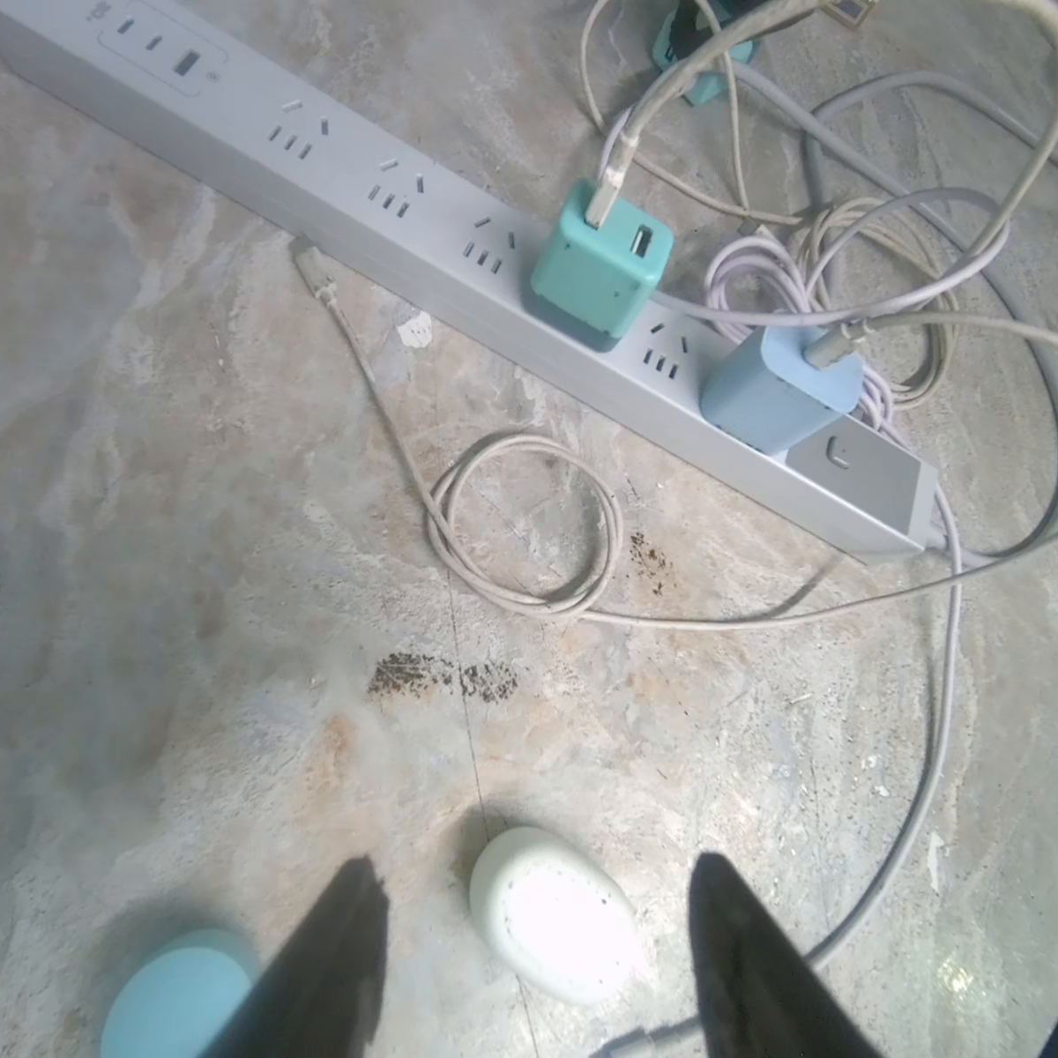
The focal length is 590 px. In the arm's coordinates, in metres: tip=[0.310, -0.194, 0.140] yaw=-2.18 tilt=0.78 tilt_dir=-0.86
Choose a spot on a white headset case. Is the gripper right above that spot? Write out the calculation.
White headset case: at (553, 916)
Spot straight below the gripper: (446, 790)
Gap right in the image ~ 0.033 m
Gap up in the image ~ -0.034 m
Image right, in the arm's axes = (cos(yaw), sin(yaw)) = (cos(-2.18), sin(-2.18)) = (-0.572, -0.820)
Image up, in the arm's axes = (-sin(yaw), cos(yaw)) = (0.820, -0.572)
Move = gap right * image right + gap up * image up = 0.033 * (-0.572, -0.820) + (-0.034) * (0.820, -0.572) = (-0.047, -0.008) m
Target = tip + move = (0.310, -0.194) + (-0.047, -0.008) = (0.263, -0.202) m
Distance to move = sqrt((-0.047)**2 + (-0.008)**2) = 0.048 m
Lined up (within 0.02 m)? 0.048 >= 0.02, so no
